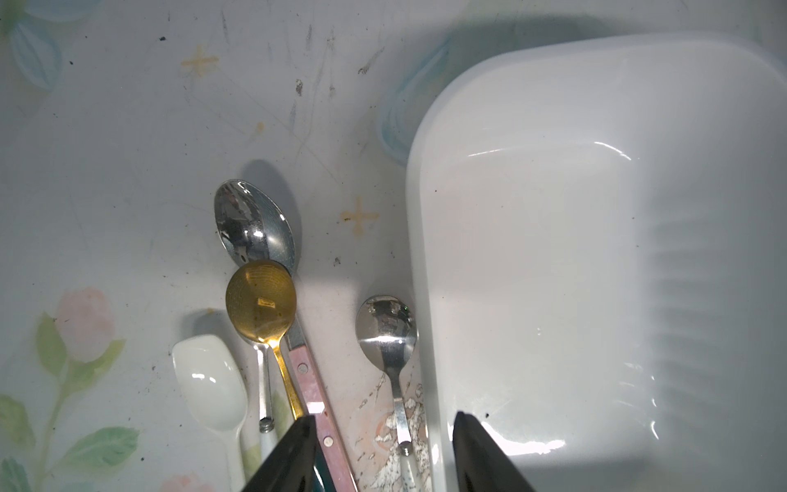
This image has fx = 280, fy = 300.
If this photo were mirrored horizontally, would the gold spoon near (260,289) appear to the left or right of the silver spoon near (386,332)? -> Right
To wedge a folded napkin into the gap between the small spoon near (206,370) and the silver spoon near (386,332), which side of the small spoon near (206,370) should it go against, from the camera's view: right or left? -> Right
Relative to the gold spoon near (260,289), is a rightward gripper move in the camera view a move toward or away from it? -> Away from
